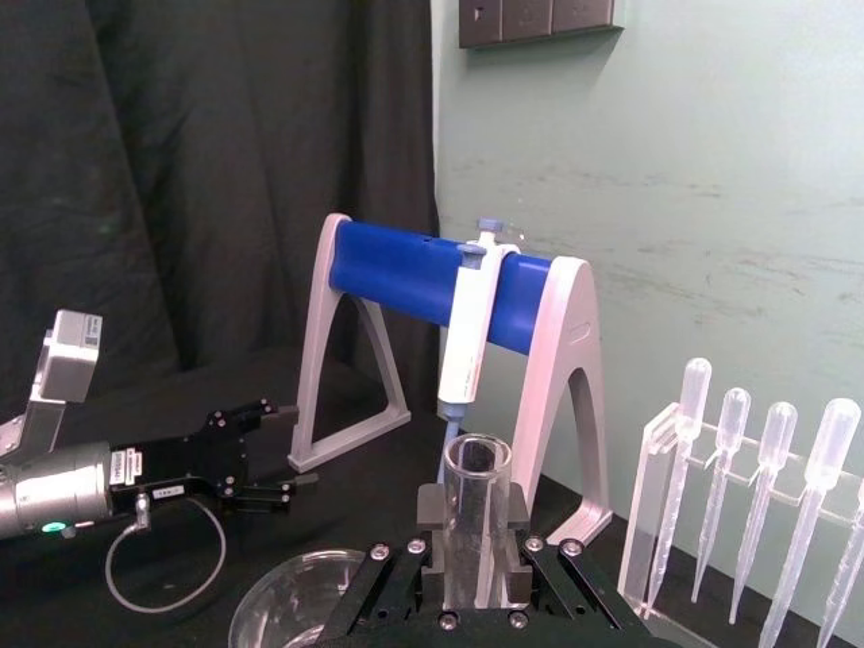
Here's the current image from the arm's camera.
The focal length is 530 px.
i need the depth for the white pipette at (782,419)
about 28.6 centimeters
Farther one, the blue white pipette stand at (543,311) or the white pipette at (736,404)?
the blue white pipette stand
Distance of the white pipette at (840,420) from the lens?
about 26.6 centimeters
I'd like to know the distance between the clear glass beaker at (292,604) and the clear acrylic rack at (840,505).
about 31.0 centimeters
